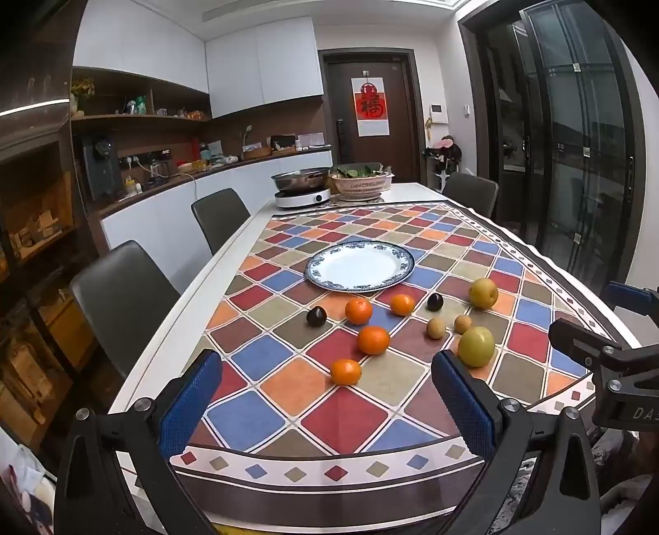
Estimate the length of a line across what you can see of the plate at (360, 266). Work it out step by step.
Real size ≈ 21.5 cm
Opposite edges: (307, 266), (414, 266)
Size in pixels = 414 − 307 = 107 px
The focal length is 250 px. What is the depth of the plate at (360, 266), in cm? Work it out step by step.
Distance = focal length × real size / size in pixels = 250 × 21.5 / 107 = 50.2 cm
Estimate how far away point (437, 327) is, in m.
0.30
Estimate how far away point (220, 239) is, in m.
1.00
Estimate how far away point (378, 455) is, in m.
0.19
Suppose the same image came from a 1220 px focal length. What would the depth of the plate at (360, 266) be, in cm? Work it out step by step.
Distance = focal length × real size / size in pixels = 1220 × 21.5 / 107 = 245.1 cm
